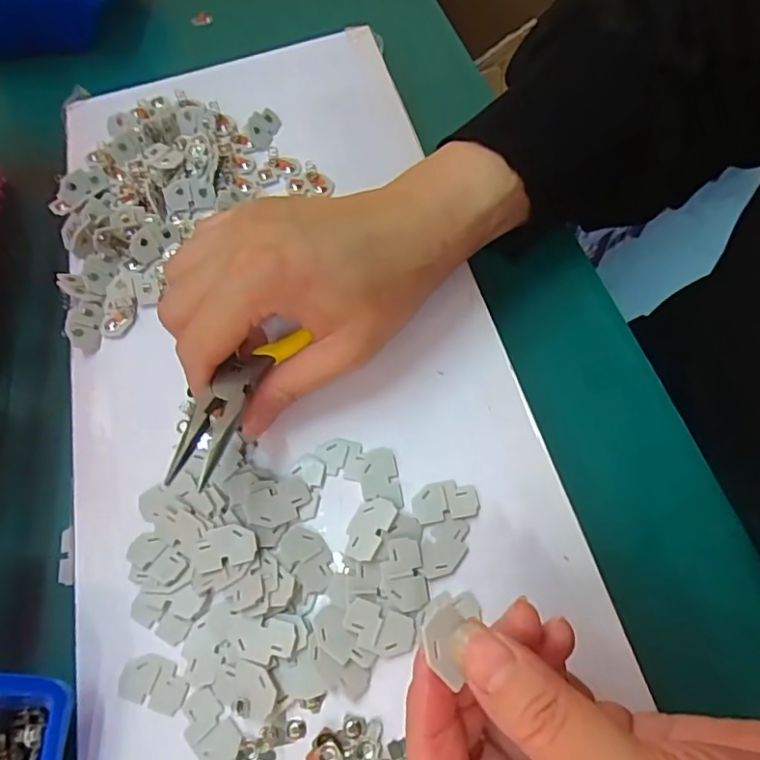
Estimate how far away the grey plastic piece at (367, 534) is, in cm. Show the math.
Edge pixels: (385, 499), (350, 559)
Real span ≈ 2.8 cm
Apparent span = √((385 - 350)² + (559 - 499)²) = 69 px
Focal length ≈ 560 px
Depth = focal length · real span / apparent span = 560 · 2.8 / 69 = 22.7 cm
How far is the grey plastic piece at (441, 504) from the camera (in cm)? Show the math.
Edge pixels: (412, 507), (478, 496)
Real span ≈ 2.8 cm
Apparent span = √((478 - 412)² + (507 - 496)²) = 67 px
Depth = focal length · real span / apparent span = 560 · 2.8 / 67 = 23.4 cm
